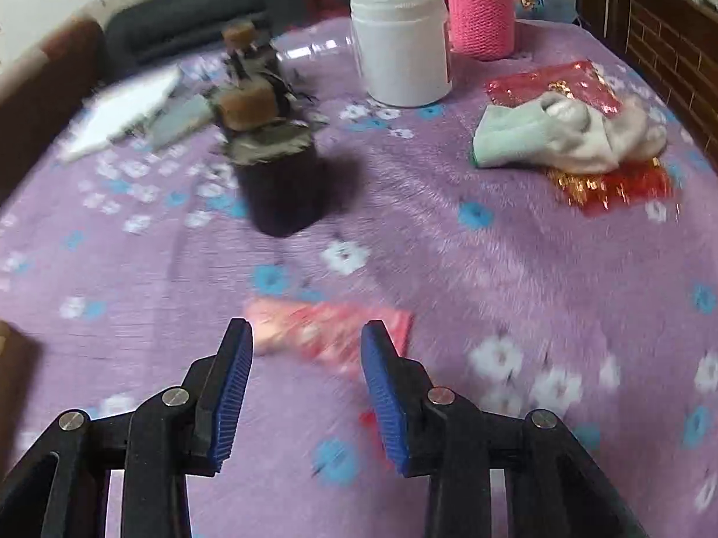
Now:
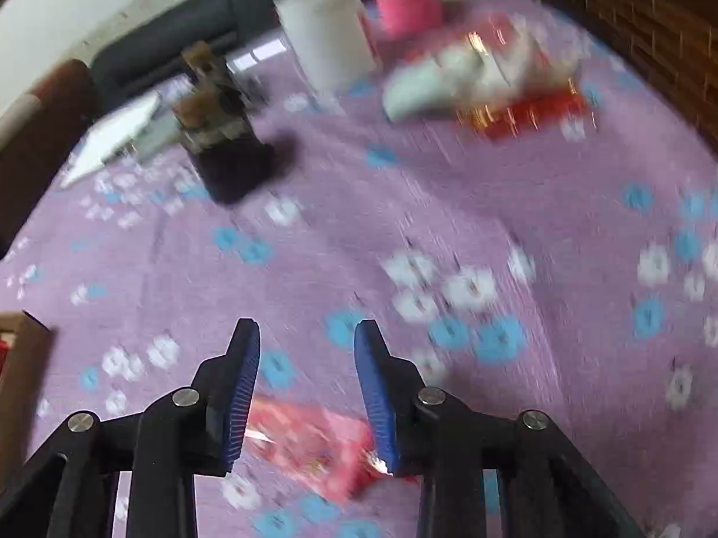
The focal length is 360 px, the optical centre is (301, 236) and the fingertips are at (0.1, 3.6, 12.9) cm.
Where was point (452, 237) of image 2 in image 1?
[546, 329]
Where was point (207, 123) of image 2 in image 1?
[260, 129]
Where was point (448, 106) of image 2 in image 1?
[544, 164]
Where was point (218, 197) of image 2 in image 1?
[261, 223]
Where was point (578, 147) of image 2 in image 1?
[661, 232]
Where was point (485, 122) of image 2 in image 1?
[580, 189]
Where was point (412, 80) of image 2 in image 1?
[510, 125]
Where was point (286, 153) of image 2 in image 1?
[347, 179]
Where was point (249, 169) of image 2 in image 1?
[306, 195]
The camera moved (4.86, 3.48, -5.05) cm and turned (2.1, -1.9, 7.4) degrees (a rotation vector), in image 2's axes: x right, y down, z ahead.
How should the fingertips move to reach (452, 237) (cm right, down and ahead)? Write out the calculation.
Same point in image 1: (546, 329)
Lens distortion: too large to triangulate
Depth ~ 19.4 cm
Right of the camera ~ 8.7 cm
Down from the camera ~ 0.1 cm
From the fingertips = (right, down, depth) - fingertips = (8.7, 0.1, 19.4) - (0.1, 3.6, 12.9) = (8.6, -3.5, 6.5) cm
Between the fingers? no
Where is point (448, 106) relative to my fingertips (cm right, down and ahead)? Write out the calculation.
Same point in image 1: (544, 164)
Lens distortion: too large to triangulate
Depth ~ 24.1 cm
Right of the camera ~ 11.0 cm
Down from the camera ~ -9.7 cm
From the fingertips = (right, down, depth) - fingertips = (11.0, -9.7, 24.1) - (0.1, 3.6, 12.9) = (10.9, -13.3, 11.2) cm
Between the fingers? no
